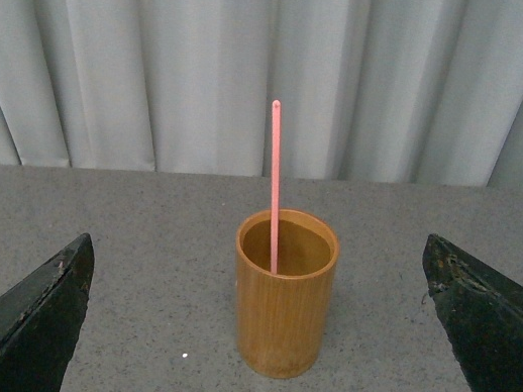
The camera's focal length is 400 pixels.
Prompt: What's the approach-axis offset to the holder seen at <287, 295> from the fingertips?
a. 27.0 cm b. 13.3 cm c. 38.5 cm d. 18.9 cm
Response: b

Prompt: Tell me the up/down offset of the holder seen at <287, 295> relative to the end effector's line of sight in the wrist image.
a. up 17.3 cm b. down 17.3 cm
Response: b

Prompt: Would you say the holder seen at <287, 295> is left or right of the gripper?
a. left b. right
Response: b

